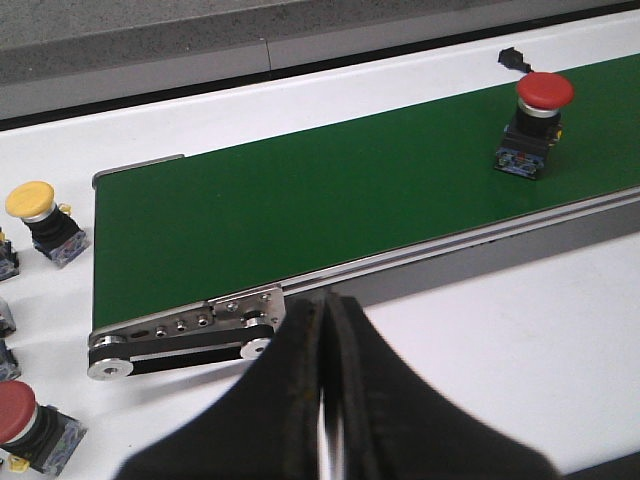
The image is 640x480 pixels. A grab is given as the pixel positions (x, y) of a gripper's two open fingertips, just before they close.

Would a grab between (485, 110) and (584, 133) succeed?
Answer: Yes

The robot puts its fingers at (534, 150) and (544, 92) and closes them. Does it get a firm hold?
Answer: Yes

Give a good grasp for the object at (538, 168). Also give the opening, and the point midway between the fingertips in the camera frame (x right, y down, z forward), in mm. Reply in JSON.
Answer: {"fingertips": [[489, 108], [582, 128]], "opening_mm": 66, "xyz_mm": [159, -74, 367]}

